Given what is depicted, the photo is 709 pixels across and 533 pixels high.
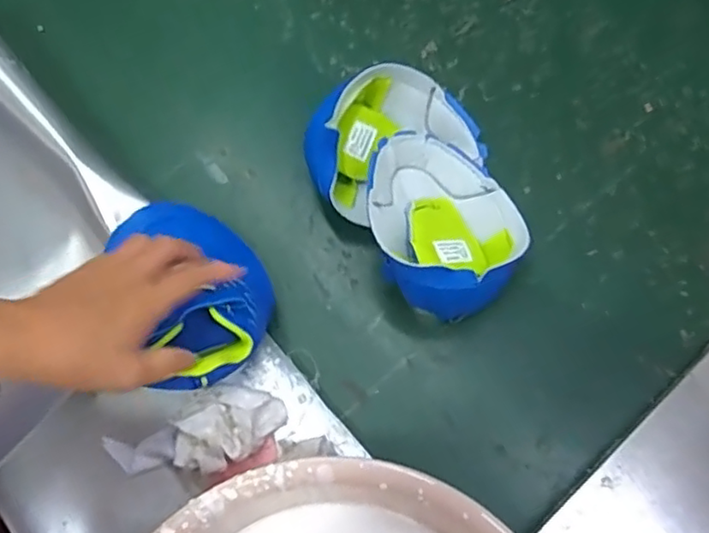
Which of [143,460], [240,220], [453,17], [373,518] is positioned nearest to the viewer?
[373,518]

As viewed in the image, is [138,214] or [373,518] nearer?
[373,518]

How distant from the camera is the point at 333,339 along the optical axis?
0.585 m

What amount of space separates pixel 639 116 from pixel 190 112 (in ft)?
1.562

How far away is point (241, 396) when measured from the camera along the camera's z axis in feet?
1.706

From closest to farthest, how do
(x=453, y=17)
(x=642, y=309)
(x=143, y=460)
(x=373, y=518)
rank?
(x=373, y=518), (x=143, y=460), (x=642, y=309), (x=453, y=17)

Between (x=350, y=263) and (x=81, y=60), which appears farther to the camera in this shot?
(x=81, y=60)

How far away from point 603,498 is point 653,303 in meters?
0.184

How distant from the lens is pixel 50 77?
0.703 m

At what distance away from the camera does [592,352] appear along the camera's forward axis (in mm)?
562

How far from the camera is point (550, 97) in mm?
667

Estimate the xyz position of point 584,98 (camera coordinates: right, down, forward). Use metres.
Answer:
(0.244, -0.179, 0.665)

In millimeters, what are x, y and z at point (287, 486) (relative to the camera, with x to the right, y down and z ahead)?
(-42, 138, 397)

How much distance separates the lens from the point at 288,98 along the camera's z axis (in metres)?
0.677

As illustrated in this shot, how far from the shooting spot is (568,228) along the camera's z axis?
1.999ft

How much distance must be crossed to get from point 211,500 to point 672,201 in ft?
1.656

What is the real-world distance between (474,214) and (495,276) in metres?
0.092

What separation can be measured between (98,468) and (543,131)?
528 millimetres

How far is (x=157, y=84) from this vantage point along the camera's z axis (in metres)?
0.698

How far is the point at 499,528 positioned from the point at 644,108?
18.79 inches

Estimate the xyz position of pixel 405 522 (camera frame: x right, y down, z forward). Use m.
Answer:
(0.036, 0.179, 0.441)

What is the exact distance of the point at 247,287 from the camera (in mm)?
531
